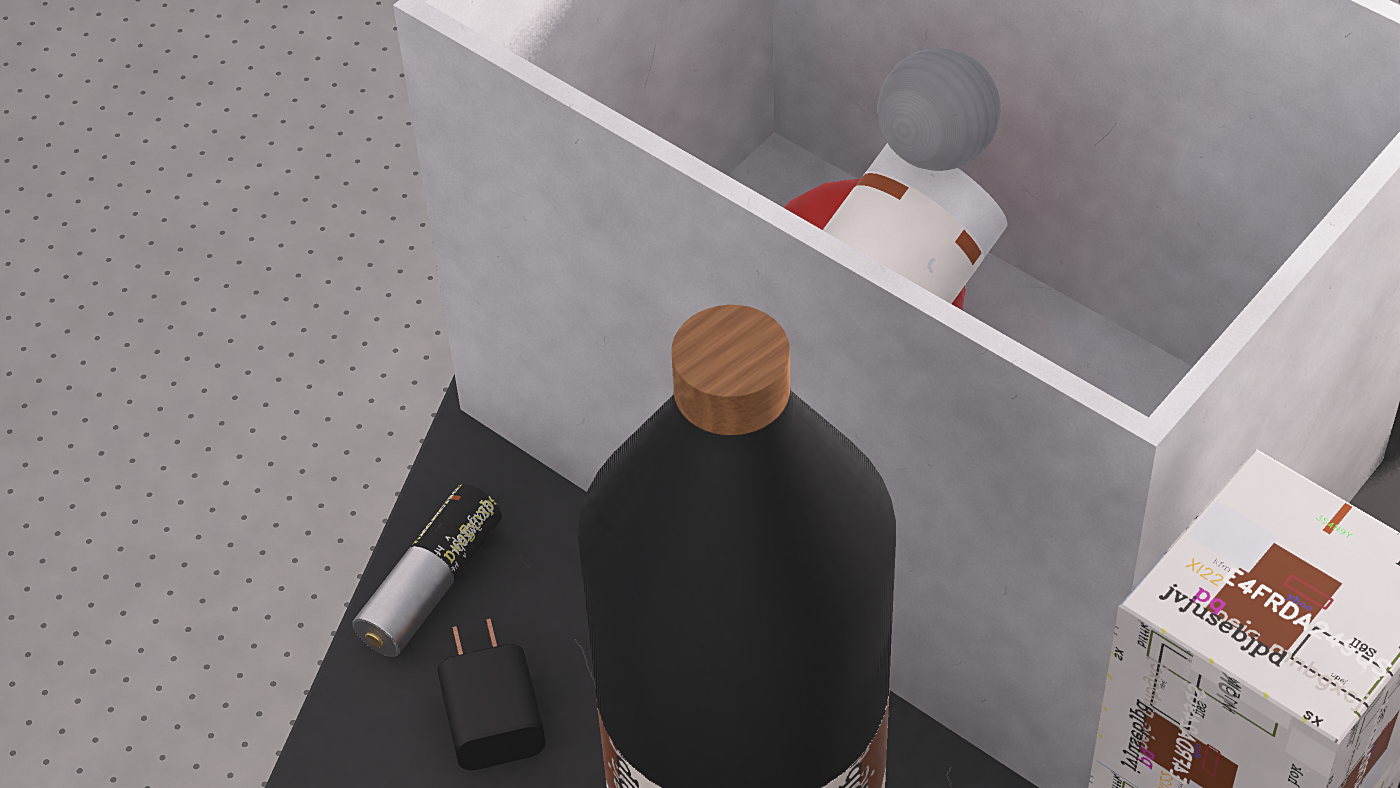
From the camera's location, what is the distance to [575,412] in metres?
0.997

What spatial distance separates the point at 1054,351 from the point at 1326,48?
0.208 meters

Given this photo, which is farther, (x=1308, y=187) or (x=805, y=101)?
(x=805, y=101)

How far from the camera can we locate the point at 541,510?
103.0 centimetres

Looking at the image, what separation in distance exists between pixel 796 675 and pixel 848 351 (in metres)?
0.152

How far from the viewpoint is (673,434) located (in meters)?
0.694

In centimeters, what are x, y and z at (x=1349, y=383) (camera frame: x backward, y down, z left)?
(-92.2, -0.4, -22.4)

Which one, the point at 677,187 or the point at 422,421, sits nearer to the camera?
the point at 677,187

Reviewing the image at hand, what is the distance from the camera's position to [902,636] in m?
0.942

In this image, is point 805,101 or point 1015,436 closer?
point 1015,436

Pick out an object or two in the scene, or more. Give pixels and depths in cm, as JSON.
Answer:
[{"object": "battery", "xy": [427, 570], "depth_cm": 99.0}, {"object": "bottle", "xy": [739, 580], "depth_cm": 70.1}]

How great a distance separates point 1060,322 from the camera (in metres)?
1.076

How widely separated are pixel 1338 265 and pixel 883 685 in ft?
0.654

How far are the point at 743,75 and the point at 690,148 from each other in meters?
0.038

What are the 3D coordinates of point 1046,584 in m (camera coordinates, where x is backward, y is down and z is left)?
(-0.856, 0.061, -0.111)

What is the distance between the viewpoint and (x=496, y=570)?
1.014 meters

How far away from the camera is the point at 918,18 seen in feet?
3.381

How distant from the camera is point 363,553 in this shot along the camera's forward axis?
2034mm
